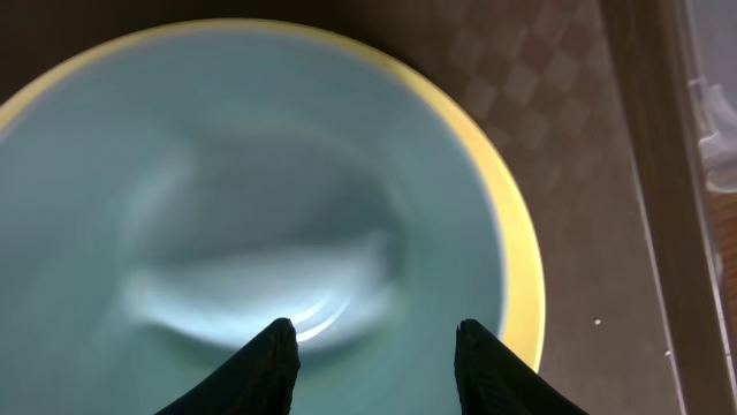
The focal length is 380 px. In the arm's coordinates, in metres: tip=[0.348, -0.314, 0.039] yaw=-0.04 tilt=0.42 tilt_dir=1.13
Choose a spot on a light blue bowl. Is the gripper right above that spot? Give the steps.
Light blue bowl: at (242, 186)
Going straight down, the gripper lands at: (349, 295)
Error right in the picture ≈ -0.036 m
Error up in the picture ≈ 0.039 m
Picture right, in the arm's axes = (cos(yaw), sin(yaw)) = (cos(-0.04), sin(-0.04)) = (0.999, -0.040)
Picture up, in the arm's axes = (-sin(yaw), cos(yaw)) = (0.040, 0.999)
Move = error right · picture right + error up · picture up = -0.036 · (0.999, -0.040) + 0.039 · (0.040, 0.999) = (-0.034, 0.040) m
Target = tip + move = (0.348, -0.314) + (-0.034, 0.040) = (0.314, -0.274) m
Length of the move = √((-0.034)² + 0.040²) = 0.052 m
Lined up (within 0.02 m)? 0.052 ≥ 0.02, so no
